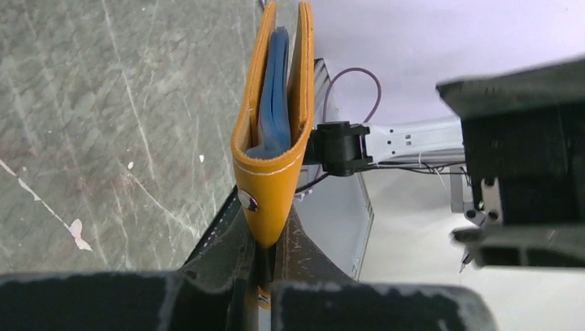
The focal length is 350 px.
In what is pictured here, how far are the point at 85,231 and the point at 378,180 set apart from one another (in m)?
1.02

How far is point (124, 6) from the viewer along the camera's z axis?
36.0cm

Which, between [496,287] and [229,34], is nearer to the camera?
[229,34]

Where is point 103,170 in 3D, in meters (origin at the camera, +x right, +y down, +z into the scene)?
(-0.180, 0.005, 0.330)

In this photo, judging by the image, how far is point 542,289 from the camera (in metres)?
1.42

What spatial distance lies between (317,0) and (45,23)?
0.57 meters

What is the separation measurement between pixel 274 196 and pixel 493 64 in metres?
0.78

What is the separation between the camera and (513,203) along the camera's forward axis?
210 mm

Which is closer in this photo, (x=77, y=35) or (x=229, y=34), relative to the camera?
(x=77, y=35)

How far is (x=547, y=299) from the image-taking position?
145.4 cm

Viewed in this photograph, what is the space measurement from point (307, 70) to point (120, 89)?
12.43 inches

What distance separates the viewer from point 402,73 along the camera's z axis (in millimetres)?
788

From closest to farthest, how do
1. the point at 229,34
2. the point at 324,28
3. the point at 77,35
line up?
the point at 77,35
the point at 229,34
the point at 324,28

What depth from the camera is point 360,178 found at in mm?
1060

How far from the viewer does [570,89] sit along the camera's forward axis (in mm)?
164

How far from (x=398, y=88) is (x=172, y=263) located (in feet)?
2.08

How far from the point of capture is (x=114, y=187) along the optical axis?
34.0 centimetres

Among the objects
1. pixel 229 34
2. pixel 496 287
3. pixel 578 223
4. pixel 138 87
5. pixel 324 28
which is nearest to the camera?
pixel 578 223

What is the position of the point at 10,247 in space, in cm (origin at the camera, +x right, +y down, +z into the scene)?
(-21.4, 6.2, 26.0)

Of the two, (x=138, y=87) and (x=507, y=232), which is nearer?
(x=507, y=232)

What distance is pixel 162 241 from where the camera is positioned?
1.276 feet

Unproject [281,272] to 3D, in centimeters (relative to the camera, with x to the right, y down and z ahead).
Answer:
(-0.2, 2.4, 7.9)

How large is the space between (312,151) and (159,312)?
0.57 metres
